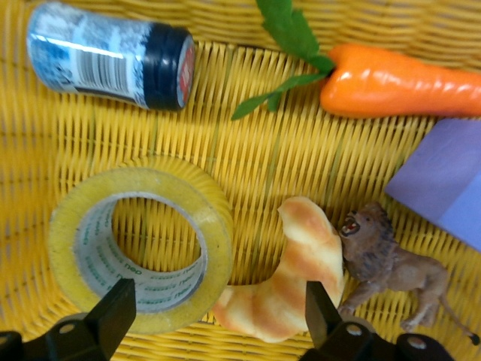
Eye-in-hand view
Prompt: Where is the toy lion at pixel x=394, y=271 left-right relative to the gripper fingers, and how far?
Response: I'd say 11.4 cm to the right.

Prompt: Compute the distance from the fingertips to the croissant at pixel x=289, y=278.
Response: The gap is 5.8 cm.

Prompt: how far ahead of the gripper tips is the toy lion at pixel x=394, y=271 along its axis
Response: Around 3.0 cm to go.

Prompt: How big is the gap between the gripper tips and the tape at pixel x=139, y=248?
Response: 9.9 cm, roughly.

